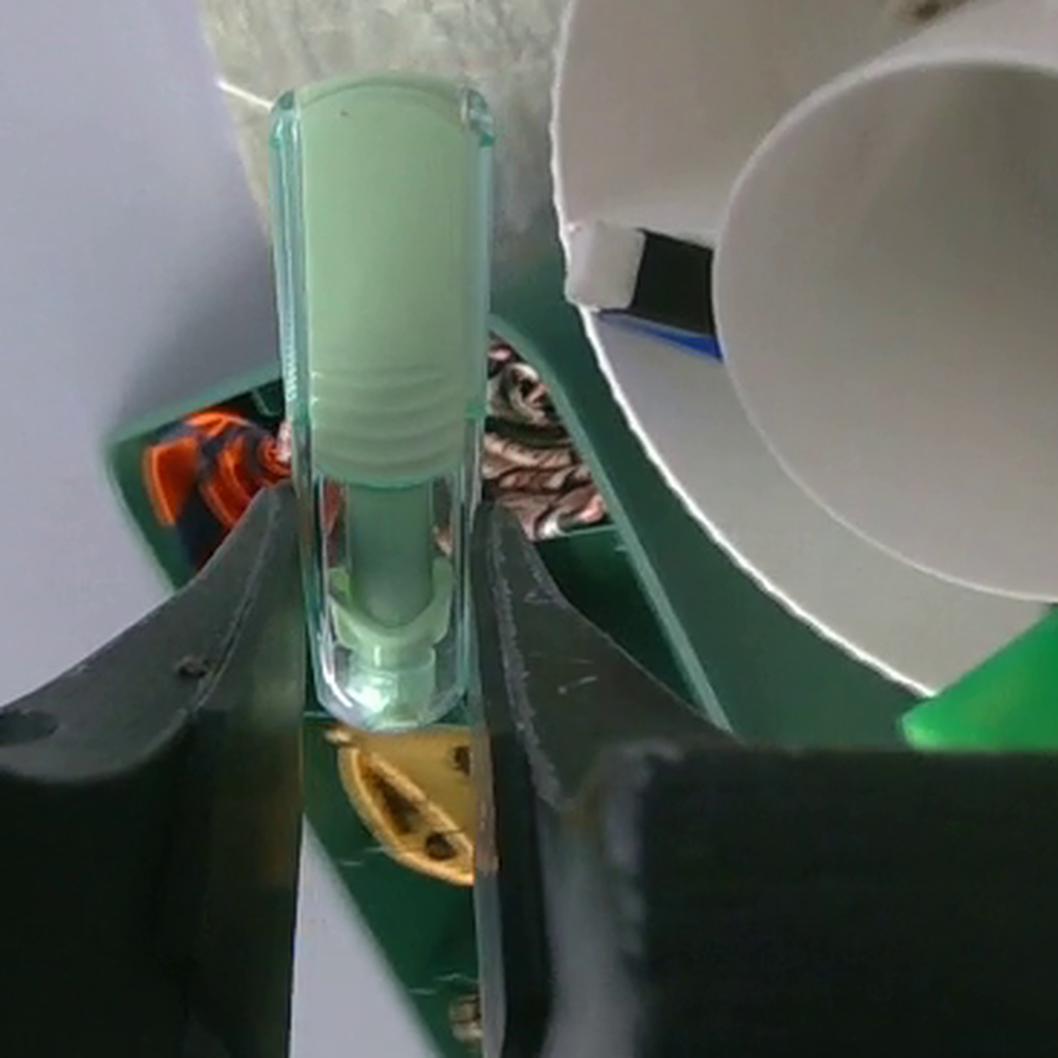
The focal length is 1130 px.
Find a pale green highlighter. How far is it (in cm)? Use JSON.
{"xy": [379, 154], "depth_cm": 13.0}
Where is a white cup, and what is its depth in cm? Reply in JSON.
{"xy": [935, 341], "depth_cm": 13.8}
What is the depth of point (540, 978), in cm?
6.3
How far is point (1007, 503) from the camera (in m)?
0.131
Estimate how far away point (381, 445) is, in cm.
13.9
